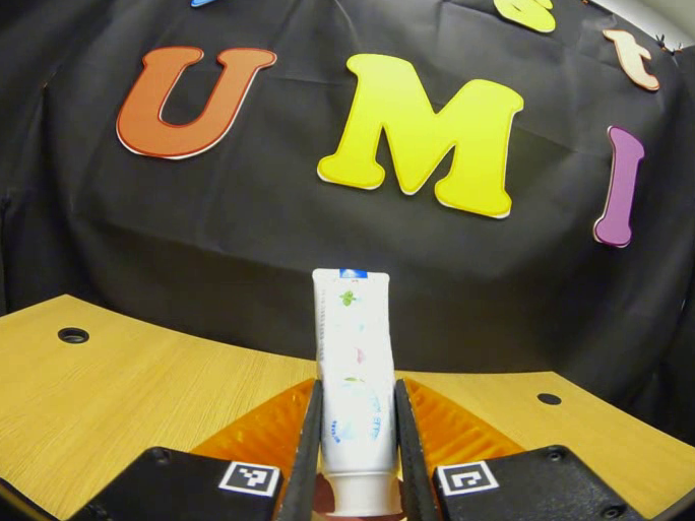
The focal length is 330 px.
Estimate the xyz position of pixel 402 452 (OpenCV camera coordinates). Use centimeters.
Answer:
(1.7, 7.0, 8.6)

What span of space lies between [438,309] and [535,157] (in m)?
0.36

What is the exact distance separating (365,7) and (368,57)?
0.18 m

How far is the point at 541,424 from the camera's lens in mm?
383

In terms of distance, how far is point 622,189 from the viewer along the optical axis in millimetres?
486

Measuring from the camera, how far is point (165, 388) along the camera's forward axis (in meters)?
0.33

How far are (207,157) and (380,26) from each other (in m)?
0.44

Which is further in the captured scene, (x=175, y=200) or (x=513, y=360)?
(x=513, y=360)

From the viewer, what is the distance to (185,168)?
47.7 cm

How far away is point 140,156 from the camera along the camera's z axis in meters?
0.46

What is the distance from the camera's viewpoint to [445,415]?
107 mm

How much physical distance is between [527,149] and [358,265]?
0.39m

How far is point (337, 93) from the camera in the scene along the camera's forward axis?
489mm

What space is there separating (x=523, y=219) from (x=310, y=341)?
438mm

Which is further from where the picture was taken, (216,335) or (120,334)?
(216,335)

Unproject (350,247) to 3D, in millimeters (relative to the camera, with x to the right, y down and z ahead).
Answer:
(4, -23, 503)

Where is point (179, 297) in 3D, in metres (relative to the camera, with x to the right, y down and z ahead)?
(-0.286, 0.072, 0.498)

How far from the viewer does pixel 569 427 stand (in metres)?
0.37

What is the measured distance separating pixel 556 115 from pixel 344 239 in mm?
507

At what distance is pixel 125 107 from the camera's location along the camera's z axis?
45.0cm
